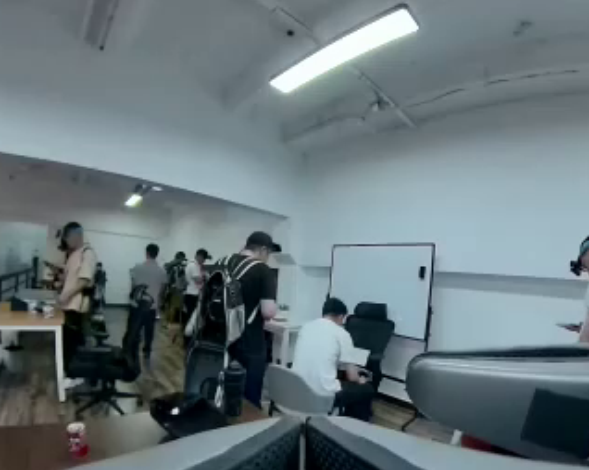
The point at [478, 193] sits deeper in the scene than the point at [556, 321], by 63 centimeters.
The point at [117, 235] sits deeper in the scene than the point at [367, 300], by 296 centimeters.
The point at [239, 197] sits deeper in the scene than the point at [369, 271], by 51 centimeters.
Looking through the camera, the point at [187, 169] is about 291 centimeters away.
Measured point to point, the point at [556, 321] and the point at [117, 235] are 740 centimeters apart.
